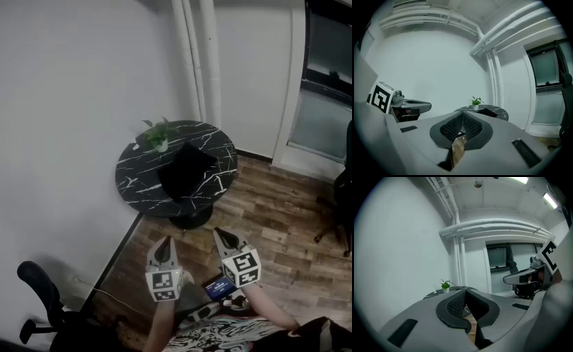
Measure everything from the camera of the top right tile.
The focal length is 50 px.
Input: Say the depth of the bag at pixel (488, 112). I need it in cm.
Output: 55.8 cm
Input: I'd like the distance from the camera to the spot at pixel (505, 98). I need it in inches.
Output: 35.7 in
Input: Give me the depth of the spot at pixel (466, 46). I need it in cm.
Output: 120.0 cm
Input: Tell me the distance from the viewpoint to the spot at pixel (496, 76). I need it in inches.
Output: 39.4 in
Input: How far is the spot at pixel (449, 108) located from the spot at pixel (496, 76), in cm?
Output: 116.0 cm
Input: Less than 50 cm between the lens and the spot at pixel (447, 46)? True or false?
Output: false
